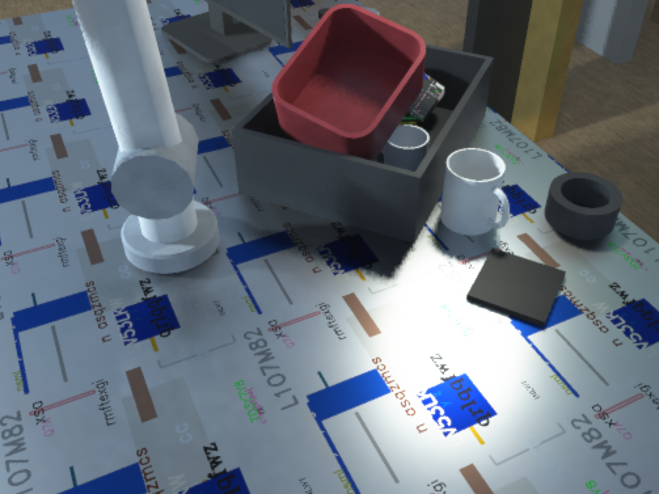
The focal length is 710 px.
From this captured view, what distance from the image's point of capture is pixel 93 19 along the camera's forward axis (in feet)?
2.61

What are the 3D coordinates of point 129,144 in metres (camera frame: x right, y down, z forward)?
(-0.252, -0.129, 0.909)

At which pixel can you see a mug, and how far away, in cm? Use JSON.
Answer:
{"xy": [473, 198], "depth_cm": 102.8}

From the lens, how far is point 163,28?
1.60 m

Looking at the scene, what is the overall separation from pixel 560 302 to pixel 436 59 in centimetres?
54.2

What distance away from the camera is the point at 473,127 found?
1.25 meters

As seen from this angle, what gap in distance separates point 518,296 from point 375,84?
42.3cm

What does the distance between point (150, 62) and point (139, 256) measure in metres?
0.28

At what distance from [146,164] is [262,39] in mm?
743

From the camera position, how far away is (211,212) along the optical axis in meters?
1.06

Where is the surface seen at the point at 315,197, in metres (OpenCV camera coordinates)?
(-0.022, -0.076, 1.090)

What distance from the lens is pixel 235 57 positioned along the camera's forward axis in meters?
1.51

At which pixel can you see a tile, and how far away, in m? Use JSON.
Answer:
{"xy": [516, 286], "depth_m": 0.978}

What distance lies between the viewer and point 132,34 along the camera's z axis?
0.82 m

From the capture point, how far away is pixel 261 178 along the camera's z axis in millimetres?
1115

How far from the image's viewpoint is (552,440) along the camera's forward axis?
805 millimetres

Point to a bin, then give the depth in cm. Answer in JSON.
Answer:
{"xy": [350, 81], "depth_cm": 115.7}
